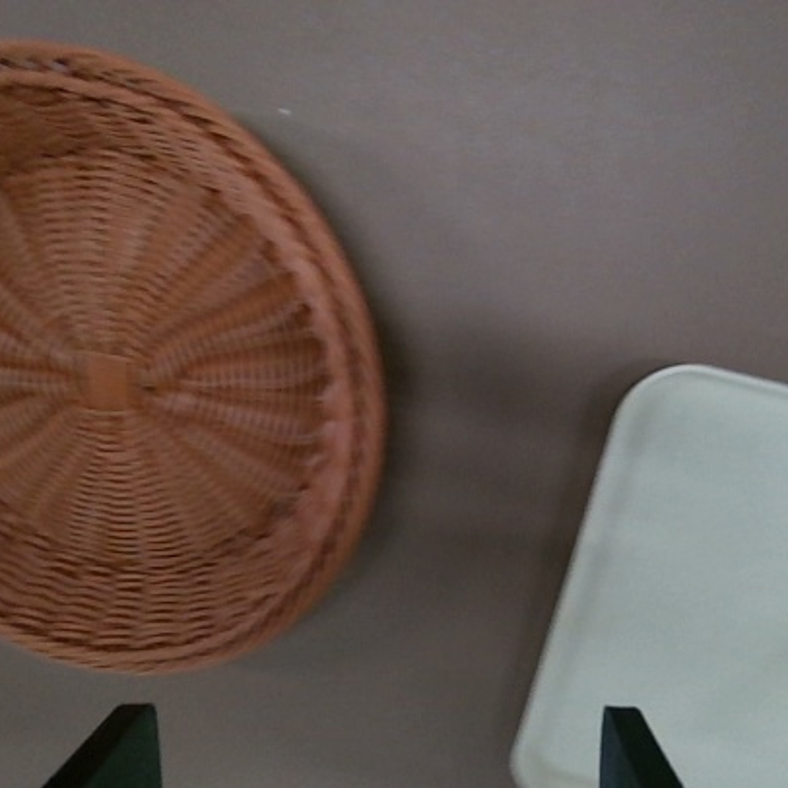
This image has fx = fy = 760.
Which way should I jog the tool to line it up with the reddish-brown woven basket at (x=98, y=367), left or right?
Looks like left.
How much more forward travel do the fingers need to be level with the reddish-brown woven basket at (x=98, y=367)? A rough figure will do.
About 24 centimeters along the axis.
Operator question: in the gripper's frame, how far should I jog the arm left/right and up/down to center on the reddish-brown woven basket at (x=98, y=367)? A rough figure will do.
Move the gripper 16 centimeters to the left and 7 centimeters up.
